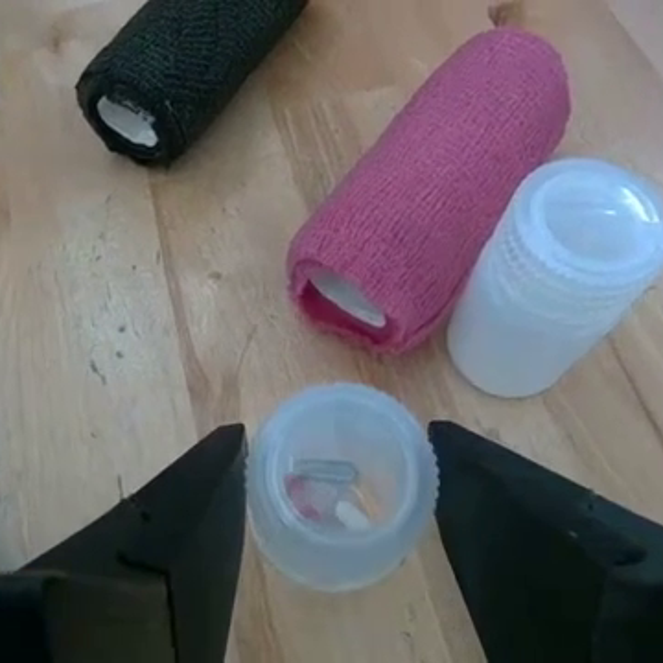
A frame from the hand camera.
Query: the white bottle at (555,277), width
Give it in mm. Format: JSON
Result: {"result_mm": 32}
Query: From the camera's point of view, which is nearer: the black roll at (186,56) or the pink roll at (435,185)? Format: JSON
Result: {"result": "pink roll"}
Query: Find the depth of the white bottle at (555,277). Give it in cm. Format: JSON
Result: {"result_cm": 12}
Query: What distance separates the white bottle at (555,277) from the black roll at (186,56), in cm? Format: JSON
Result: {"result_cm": 13}
